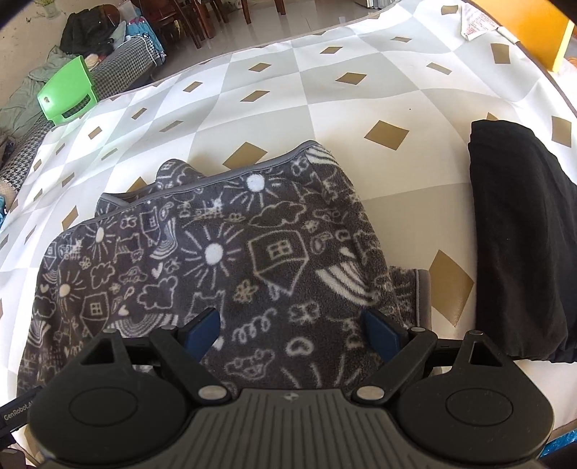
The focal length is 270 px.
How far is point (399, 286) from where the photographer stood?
0.167m

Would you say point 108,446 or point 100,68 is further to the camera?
point 100,68

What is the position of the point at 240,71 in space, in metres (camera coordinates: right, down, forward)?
(-0.115, -0.406, 0.507)

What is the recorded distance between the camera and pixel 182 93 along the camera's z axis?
51.6 cm

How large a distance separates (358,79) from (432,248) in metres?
0.317

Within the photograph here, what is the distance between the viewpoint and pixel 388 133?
10.55 inches

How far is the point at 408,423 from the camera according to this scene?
0.043 metres

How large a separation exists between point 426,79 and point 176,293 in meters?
0.433

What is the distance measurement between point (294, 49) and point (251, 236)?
581 millimetres

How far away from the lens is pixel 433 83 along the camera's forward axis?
304 mm

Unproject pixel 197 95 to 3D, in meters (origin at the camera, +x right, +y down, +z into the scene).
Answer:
(-0.202, -0.330, 0.484)

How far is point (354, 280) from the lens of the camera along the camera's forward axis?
159 millimetres

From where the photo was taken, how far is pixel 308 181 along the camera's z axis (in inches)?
7.87

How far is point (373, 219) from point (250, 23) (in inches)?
103.82

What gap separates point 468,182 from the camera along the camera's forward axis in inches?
8.28

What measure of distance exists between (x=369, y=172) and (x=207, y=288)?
0.179 m

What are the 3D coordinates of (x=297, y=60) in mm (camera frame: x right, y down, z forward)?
(14, -410, 477)

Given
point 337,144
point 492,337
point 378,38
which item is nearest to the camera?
point 492,337

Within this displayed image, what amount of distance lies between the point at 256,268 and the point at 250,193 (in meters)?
0.067

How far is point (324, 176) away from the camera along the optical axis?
19.3 cm

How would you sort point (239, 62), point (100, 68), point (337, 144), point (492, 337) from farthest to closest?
point (100, 68) > point (239, 62) > point (337, 144) > point (492, 337)

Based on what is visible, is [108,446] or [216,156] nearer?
[108,446]

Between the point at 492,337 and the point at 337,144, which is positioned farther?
the point at 337,144
